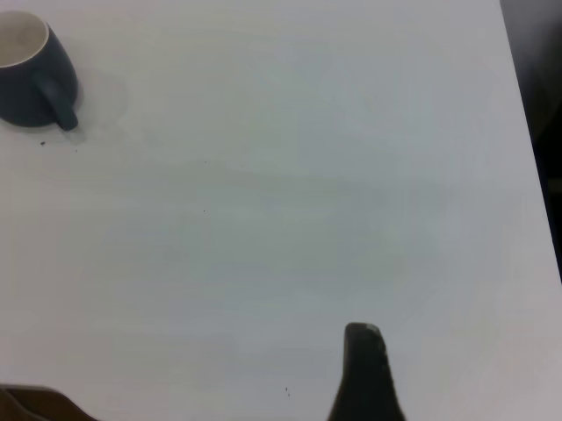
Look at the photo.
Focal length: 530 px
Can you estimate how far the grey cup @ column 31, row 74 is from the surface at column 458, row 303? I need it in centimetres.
44.3 centimetres
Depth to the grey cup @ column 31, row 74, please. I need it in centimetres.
49.7 centimetres
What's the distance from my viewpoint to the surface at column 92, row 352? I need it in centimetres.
45.4 centimetres
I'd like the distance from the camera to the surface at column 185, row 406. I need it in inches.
17.1 inches
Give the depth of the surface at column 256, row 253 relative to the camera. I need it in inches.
19.8 inches
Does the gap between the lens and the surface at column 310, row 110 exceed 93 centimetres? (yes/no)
No
